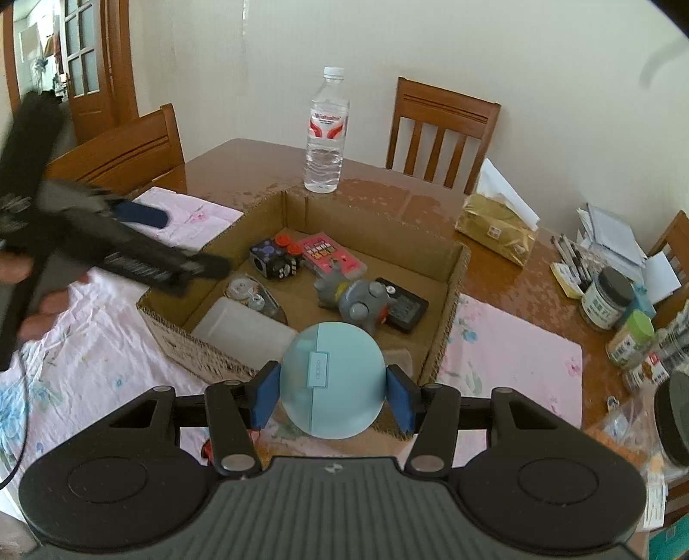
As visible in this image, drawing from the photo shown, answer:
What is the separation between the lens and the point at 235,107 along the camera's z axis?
134.3 cm

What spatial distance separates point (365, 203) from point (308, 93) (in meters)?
0.970

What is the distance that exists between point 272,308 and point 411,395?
0.240 meters

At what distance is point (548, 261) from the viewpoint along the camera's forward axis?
1.545 ft

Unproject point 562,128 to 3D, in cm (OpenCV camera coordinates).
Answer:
(84.5, -61.5, 83.7)

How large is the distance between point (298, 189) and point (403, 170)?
0.763m

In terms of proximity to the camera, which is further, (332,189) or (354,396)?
(332,189)

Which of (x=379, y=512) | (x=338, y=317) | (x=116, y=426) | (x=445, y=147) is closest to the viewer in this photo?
(x=379, y=512)

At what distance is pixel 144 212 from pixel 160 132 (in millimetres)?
482

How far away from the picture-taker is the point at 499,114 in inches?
36.57

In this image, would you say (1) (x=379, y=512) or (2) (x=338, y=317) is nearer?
(1) (x=379, y=512)

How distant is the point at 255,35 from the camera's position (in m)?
1.045

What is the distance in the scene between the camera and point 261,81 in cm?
120.4

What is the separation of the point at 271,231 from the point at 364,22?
3.509ft

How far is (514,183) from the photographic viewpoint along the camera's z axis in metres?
1.077

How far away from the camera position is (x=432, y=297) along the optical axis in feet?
1.218

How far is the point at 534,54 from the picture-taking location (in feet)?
2.324

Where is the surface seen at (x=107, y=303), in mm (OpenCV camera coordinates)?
(-286, 10, 332)

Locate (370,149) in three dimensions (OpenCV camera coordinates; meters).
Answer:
(0.154, -0.615, 1.253)

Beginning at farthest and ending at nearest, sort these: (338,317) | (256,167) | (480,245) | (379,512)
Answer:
1. (256,167)
2. (480,245)
3. (338,317)
4. (379,512)

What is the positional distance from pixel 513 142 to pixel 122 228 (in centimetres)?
126.9

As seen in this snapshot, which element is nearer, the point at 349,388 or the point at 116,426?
the point at 116,426

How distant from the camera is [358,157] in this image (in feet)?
4.254
